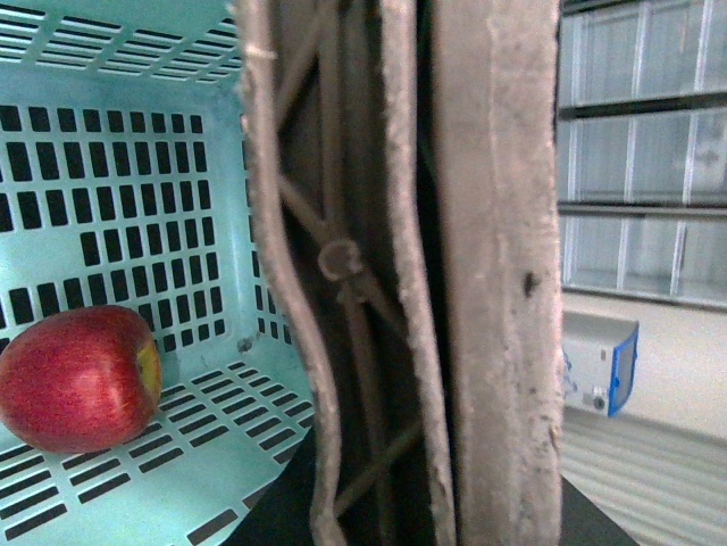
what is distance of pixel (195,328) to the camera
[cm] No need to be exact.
approx. 32 cm
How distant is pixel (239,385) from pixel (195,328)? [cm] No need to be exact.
approx. 6 cm
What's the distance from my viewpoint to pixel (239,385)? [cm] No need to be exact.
approx. 30 cm
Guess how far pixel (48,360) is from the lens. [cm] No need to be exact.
approx. 22 cm
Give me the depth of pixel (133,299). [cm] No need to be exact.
approx. 29 cm
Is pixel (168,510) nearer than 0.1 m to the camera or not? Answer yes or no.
no
